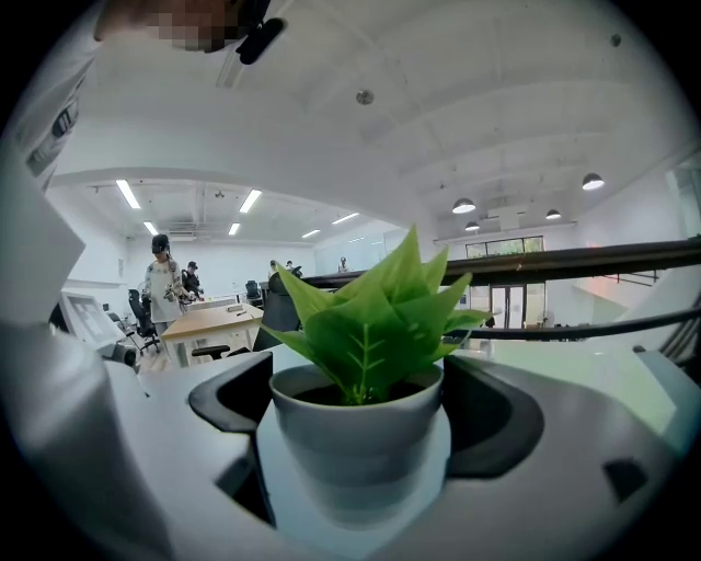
**Question:** What's the z-distance of pixel (497, 185) from the camera? (Unit: m)
**Answer:** 3.61 metres

**Question:** Give me the range from the camera to pixel (222, 176). (Unit: m)
**Answer:** 1.33 metres

**Question:** Which is closer to where the photo was taken from, pixel (477, 205) or pixel (388, 191)?
**Answer:** pixel (388, 191)

**Question:** Compute the norm of the vector from pixel (278, 156) to pixel (497, 185). (Unit: m)
**Answer:** 5.65 metres

**Question:** How long would a straight line from pixel (226, 237) to pixel (388, 191) be? (Unit: m)
**Answer:** 5.94 metres

**Question:** How far does the camera sit from pixel (226, 237)? (Unit: m)
**Answer:** 5.26 metres

**Question:** depth from camera for pixel (321, 184)
(Unit: m)
**Answer:** 2.31 metres

